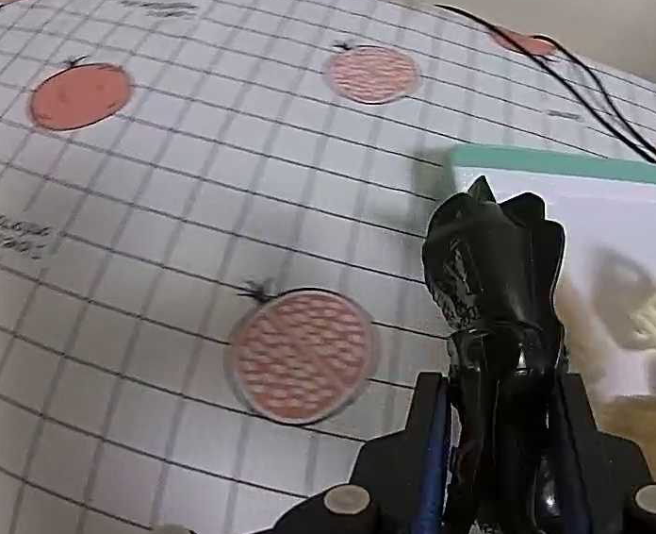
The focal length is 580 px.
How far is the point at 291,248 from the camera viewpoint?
0.288m

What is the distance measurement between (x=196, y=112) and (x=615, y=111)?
0.308m

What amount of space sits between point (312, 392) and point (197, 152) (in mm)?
151

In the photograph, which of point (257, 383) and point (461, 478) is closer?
point (461, 478)

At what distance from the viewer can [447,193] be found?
0.976 feet

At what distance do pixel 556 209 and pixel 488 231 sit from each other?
223 mm

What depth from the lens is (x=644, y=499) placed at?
6.9 cm

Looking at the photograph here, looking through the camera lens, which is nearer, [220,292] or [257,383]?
[257,383]

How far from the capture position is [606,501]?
0.073m

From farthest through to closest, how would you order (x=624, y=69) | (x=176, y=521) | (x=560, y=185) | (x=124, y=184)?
(x=624, y=69), (x=560, y=185), (x=124, y=184), (x=176, y=521)

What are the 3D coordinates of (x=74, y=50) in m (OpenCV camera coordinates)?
(-0.183, -0.140, 0.354)

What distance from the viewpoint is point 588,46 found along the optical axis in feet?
1.557

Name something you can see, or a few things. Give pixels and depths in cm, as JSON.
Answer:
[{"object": "tablecloth", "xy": [71, 256], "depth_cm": 26.6}]

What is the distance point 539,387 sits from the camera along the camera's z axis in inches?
4.17

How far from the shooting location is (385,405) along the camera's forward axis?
0.805 feet

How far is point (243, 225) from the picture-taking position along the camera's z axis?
0.291 m

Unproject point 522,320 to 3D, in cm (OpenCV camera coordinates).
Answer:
(3.9, 1.1, 11.1)

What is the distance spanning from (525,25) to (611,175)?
22.6 centimetres
